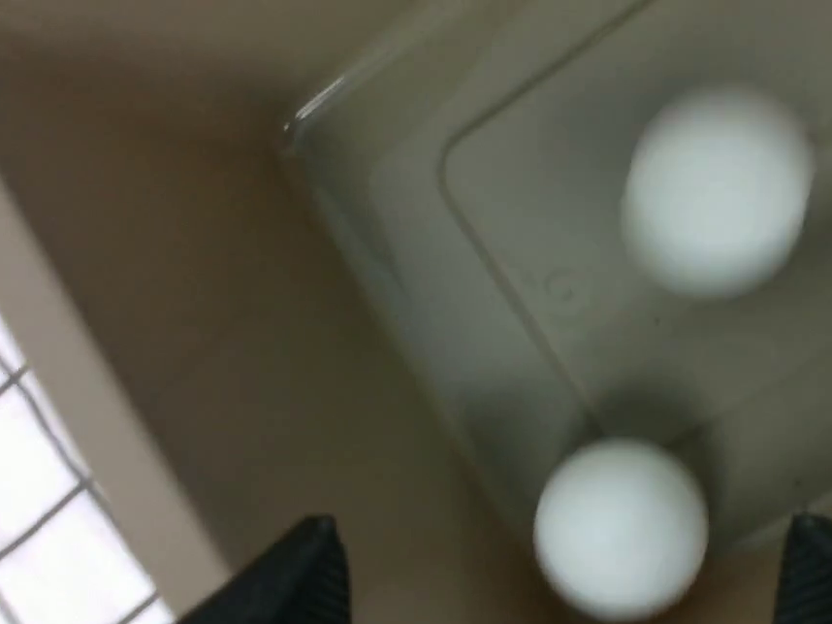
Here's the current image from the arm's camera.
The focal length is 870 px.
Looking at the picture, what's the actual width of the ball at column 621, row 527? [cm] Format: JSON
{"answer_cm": 4.8}

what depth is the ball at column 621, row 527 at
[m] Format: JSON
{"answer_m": 0.231}

